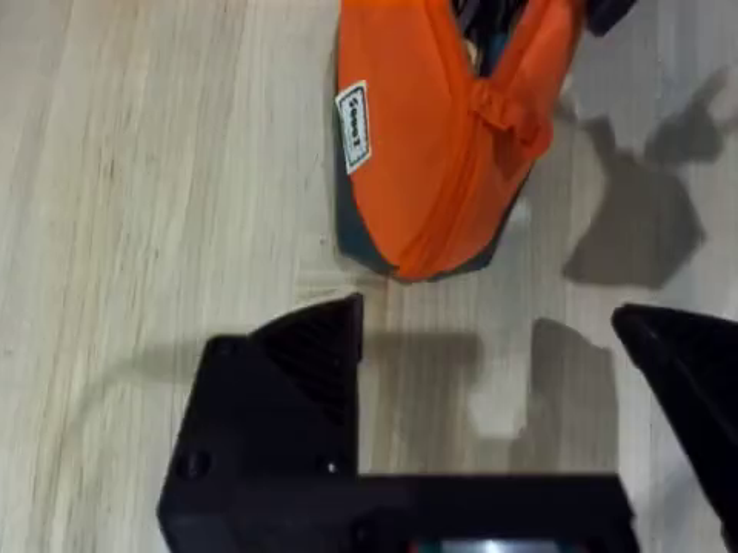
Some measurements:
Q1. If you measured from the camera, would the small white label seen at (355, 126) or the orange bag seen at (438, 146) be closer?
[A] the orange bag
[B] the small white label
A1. [A]

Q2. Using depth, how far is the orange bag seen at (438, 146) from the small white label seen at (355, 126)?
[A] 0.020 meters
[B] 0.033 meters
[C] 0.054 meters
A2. [C]

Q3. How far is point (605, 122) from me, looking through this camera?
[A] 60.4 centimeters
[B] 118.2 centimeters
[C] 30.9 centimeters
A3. [C]

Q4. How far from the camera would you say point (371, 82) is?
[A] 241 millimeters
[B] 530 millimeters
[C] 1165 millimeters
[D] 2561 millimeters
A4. [A]

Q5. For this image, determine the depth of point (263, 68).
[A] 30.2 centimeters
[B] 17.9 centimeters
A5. [A]

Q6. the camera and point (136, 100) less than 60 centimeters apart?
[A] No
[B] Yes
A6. [B]

